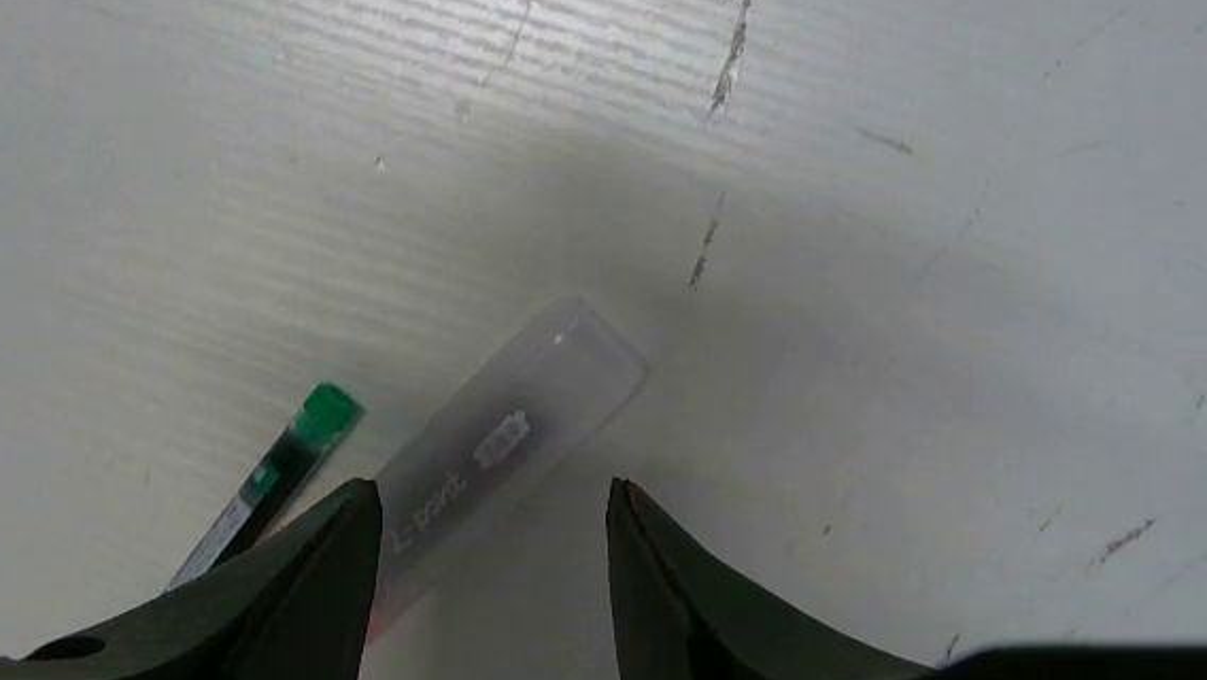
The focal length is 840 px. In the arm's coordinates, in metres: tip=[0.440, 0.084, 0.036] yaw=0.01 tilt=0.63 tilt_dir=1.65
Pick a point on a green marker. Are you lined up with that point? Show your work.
Green marker: pixel (330, 411)
Going straight down, the gripper lands at: (503, 461)
Error right in the image ~ -0.035 m
Error up in the image ~ 0.010 m
Image right, in the arm's axes = (cos(yaw), sin(yaw)) = (cos(0.01), sin(0.01)) = (1.000, 0.010)
Image up, in the arm's axes = (-sin(yaw), cos(yaw)) = (-0.010, 1.000)
Move = error right * image right + error up * image up = -0.035 * (1.000, 0.010) + 0.010 * (-0.010, 1.000) = (-0.035, 0.010) m
Target = tip + move = (0.440, 0.084) + (-0.035, 0.010) = (0.405, 0.094) m
Distance to move = sqrt((-0.035)**2 + 0.010**2) = 0.036 m
Lined up (within 0.02 m)? 0.036 >= 0.02, so no
